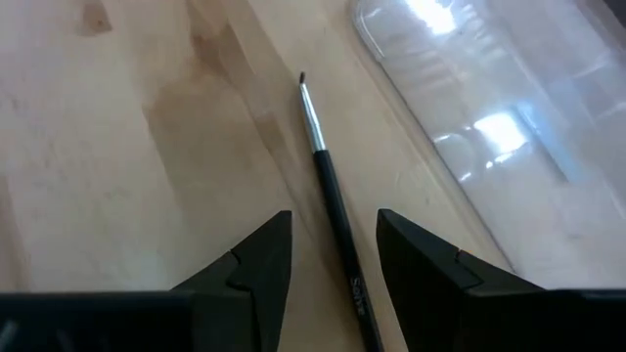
How far apart are the fingertips and the thin dark paintbrush at <328, 186>? Round it.
Answer: Roughly 2 cm
